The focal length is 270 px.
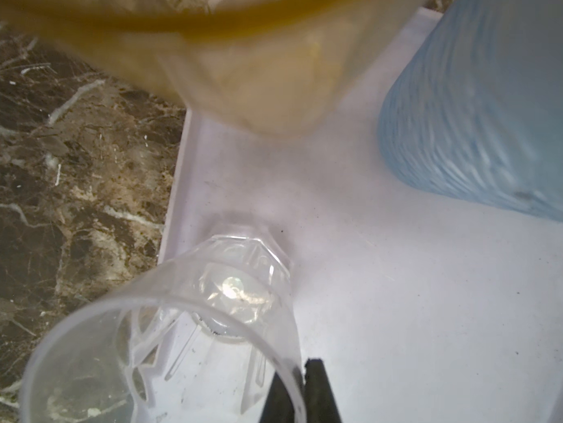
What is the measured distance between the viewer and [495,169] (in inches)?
2.53

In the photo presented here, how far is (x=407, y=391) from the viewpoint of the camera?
0.557 feet

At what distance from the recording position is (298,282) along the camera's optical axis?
0.167 m

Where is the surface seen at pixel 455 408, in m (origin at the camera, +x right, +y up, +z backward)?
(0.115, -0.121, -0.169)

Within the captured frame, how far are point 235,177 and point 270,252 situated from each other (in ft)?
0.153

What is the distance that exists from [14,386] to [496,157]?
287mm

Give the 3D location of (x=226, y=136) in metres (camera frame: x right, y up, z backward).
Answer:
(-0.031, 0.040, -0.162)

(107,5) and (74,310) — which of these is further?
(74,310)

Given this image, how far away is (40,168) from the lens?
175 mm

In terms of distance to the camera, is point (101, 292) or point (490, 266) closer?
point (490, 266)

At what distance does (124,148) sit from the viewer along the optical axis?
6.71 inches

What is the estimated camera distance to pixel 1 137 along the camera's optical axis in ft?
0.573

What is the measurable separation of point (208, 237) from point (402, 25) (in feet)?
0.521

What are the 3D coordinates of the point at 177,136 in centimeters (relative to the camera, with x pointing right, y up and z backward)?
(-6.0, 4.1, -16.8)

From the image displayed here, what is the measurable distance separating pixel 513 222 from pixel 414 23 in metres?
0.122

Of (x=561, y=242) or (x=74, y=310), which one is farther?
(x=74, y=310)

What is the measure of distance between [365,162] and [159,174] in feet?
0.402

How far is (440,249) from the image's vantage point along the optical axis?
159 mm

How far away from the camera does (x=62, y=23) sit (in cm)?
16.5

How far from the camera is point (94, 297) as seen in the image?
181mm
